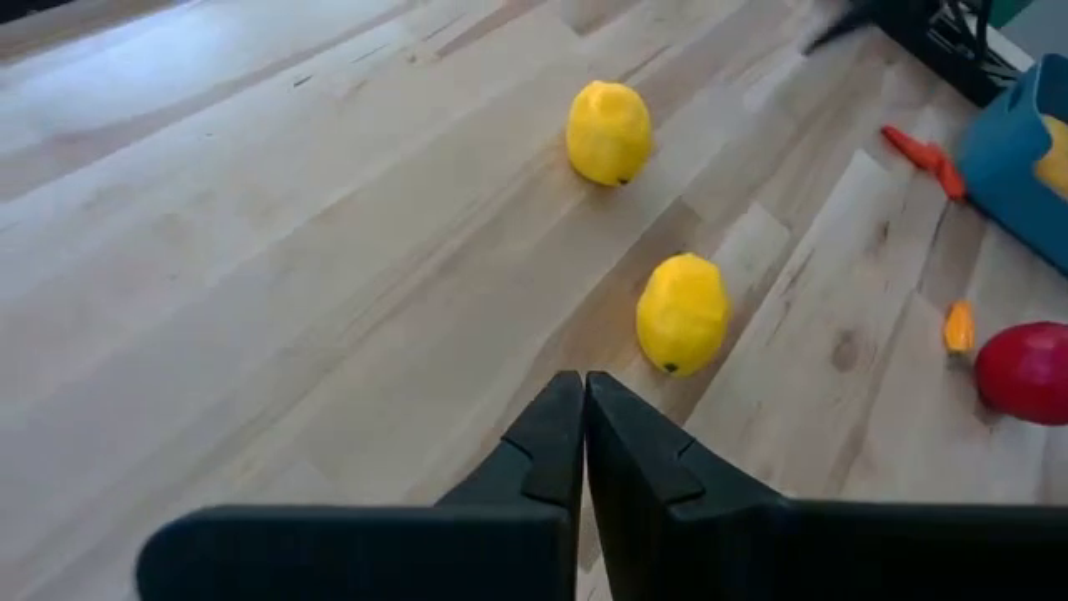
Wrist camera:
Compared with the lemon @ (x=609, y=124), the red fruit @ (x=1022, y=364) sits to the right in the photo.
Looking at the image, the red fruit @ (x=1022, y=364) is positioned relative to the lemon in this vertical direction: down.
